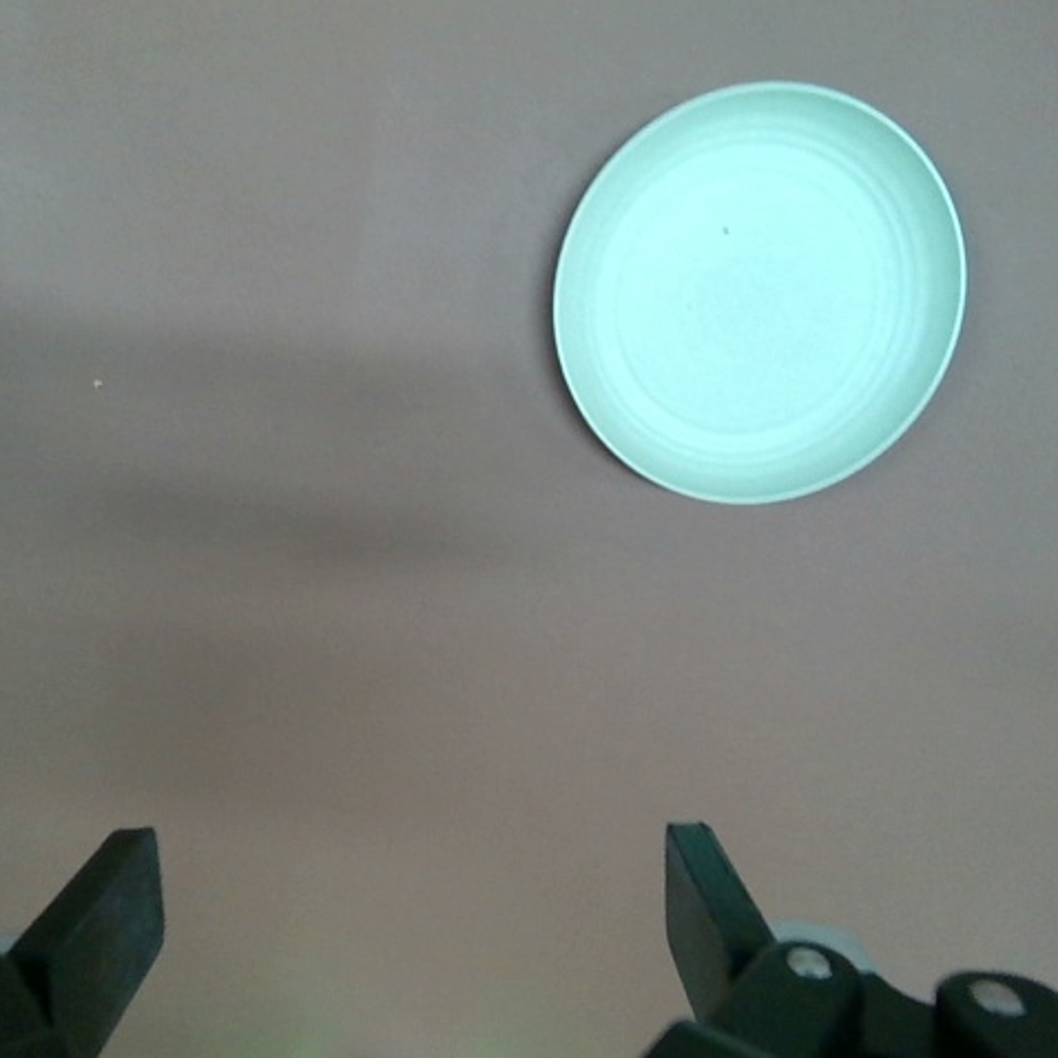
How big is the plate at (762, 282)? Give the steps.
Physical size ≈ 22.6 cm
Edges: (759, 83), (759, 501)
Size in pixels = 501 - 83 = 418 px
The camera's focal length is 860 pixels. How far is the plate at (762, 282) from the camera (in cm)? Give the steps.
Depth = focal length × physical size / size in pixels = 860 × 22.6 / 418 = 46.5 cm
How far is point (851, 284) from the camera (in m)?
0.480
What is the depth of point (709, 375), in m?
0.498
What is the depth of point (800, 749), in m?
0.561
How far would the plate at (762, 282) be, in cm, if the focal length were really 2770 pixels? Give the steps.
Depth = focal length × physical size / size in pixels = 2770 × 22.6 / 418 = 149.8 cm
